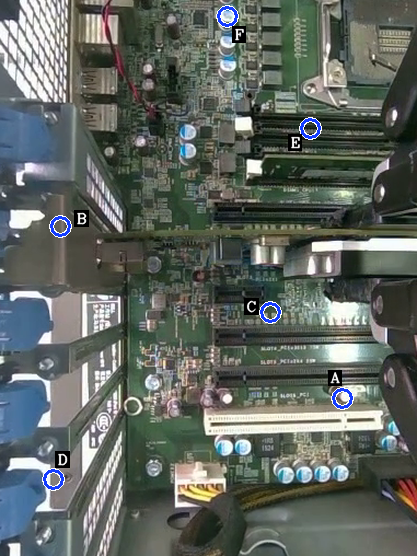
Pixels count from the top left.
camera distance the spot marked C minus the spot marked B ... 11.0 cm
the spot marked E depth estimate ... 22.4 cm
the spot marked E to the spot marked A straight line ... 13.9 cm
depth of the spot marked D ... 10.9 cm
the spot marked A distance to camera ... 21.1 cm
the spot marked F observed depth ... 21.5 cm
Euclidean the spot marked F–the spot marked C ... 15.1 cm
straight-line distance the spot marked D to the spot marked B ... 6.5 cm
